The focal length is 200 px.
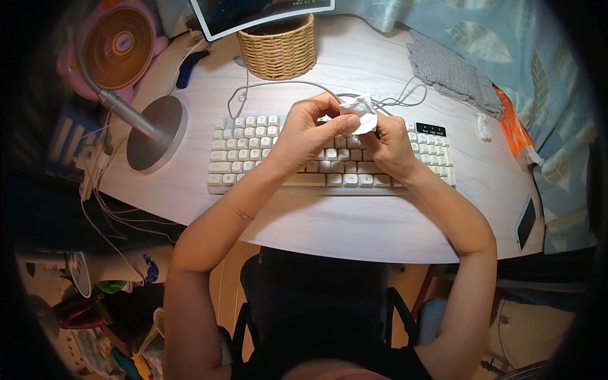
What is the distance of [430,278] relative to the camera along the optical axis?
96.4 cm

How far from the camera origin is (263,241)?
0.28m

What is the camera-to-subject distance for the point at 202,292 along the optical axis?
0.22 metres

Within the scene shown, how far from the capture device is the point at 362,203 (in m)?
0.28

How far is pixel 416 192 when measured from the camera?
0.25 meters

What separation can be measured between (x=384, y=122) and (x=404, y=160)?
5.7 cm

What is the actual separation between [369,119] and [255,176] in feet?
0.46

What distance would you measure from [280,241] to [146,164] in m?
0.31

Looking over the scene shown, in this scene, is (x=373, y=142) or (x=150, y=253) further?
(x=150, y=253)

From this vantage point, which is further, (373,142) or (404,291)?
(404,291)

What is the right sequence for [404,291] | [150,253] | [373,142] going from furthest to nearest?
[404,291]
[150,253]
[373,142]

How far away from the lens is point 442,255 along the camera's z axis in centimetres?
26.4

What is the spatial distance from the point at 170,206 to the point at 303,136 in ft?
0.89

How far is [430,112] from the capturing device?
32.1 cm

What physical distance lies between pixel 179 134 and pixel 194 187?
11.3 centimetres

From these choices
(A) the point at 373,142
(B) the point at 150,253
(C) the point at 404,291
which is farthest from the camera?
(C) the point at 404,291

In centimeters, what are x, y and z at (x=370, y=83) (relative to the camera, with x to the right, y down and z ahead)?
(13.1, -21.2, 33.8)

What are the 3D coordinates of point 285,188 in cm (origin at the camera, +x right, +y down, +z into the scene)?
(-3.0, 0.2, 28.1)

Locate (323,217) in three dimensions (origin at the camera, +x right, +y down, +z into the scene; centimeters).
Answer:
(2.5, 4.3, 28.0)

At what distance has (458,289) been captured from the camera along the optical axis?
0.20 meters

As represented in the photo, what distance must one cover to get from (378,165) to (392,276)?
2.674 feet

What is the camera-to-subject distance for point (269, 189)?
21.9 cm
